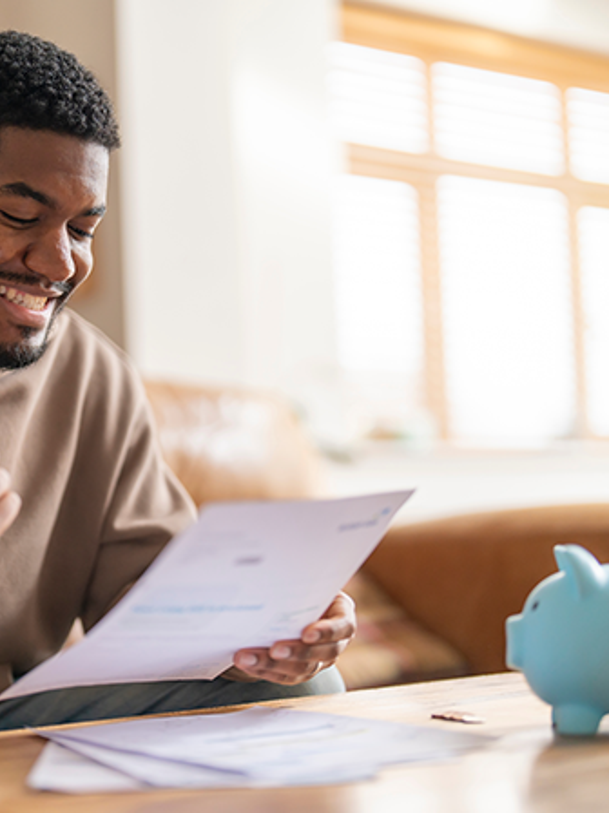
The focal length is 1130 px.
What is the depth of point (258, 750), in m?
0.684
